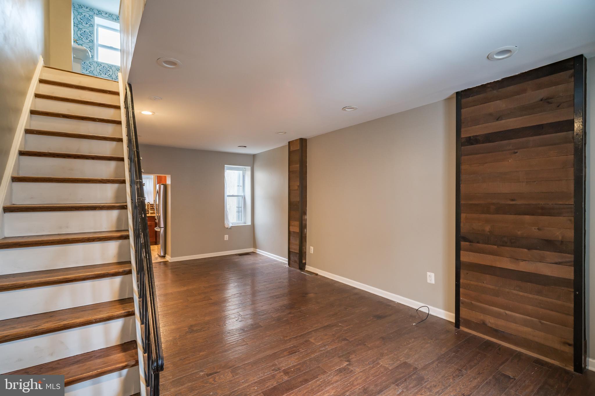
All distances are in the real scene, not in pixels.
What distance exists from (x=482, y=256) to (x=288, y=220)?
10.9 ft

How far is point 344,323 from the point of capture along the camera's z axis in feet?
9.20

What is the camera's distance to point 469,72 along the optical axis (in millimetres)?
2277

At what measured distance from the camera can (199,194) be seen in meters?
5.85

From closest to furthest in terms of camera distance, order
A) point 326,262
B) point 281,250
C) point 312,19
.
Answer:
point 312,19 → point 326,262 → point 281,250

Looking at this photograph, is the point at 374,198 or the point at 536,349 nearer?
the point at 536,349

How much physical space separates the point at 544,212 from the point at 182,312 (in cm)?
374

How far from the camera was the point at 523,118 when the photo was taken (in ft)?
7.45

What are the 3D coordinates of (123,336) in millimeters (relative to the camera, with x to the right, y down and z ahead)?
(-1038, 825, 1552)

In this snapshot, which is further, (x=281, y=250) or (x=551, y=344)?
(x=281, y=250)

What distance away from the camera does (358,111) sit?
3303mm

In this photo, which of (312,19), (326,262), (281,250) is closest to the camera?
(312,19)

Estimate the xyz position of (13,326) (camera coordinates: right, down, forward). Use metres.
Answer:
(-1.47, 0.67, 1.34)

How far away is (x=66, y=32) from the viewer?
3.79 meters

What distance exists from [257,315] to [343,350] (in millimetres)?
1116

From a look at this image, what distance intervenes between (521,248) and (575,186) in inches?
24.5

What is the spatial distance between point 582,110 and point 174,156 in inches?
236

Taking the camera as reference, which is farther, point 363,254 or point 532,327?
point 363,254

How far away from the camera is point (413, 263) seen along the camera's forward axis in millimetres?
3176

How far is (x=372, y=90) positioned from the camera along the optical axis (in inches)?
105

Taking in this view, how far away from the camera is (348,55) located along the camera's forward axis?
2.01m

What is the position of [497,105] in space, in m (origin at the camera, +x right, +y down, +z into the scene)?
(1.86, -0.86, 2.42)

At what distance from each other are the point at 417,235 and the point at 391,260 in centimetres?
52
